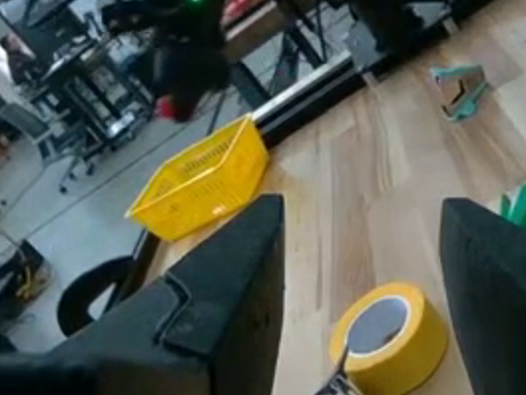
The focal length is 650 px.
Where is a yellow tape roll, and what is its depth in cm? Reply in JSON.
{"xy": [391, 326], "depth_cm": 34.9}
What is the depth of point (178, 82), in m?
0.524
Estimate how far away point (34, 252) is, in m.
3.969
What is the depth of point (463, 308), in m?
0.098
